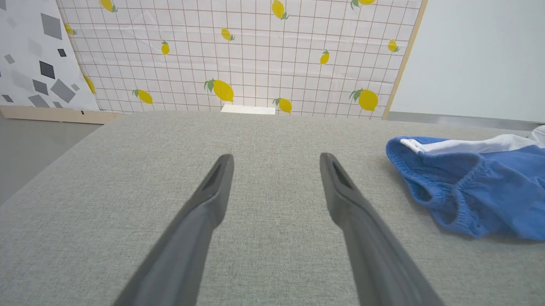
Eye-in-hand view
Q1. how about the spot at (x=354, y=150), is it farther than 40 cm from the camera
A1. No.

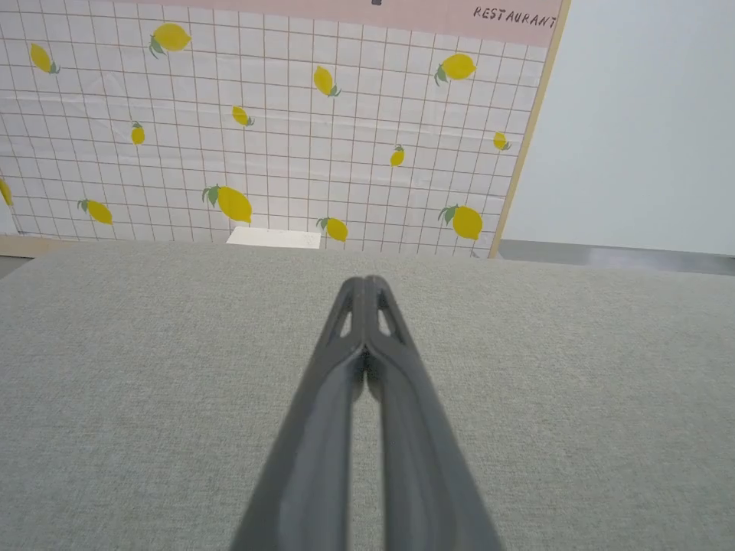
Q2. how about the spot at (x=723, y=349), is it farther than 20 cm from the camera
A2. Yes.

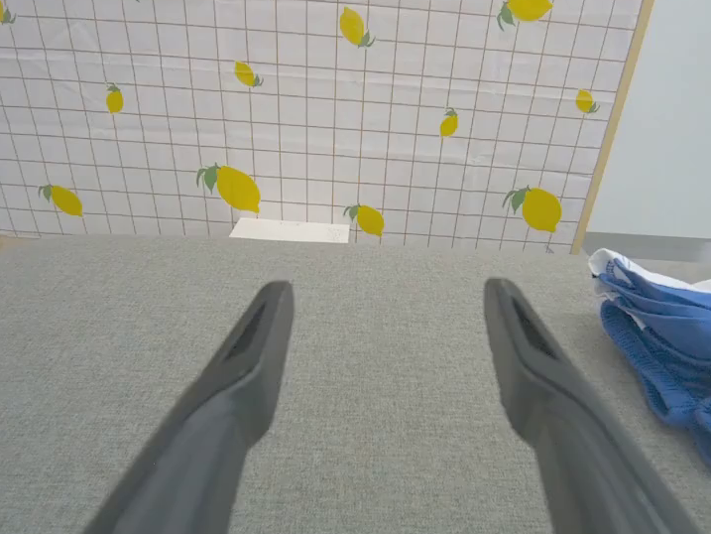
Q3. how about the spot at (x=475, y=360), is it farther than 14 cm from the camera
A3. Yes.

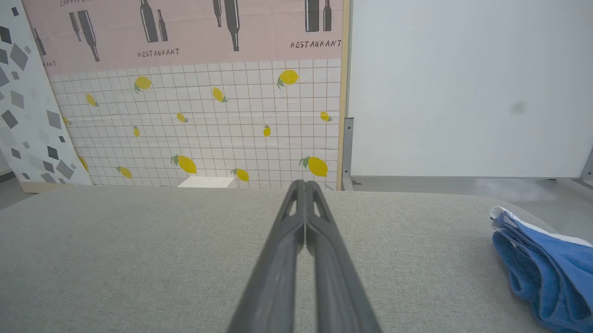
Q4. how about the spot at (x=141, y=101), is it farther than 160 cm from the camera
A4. No.

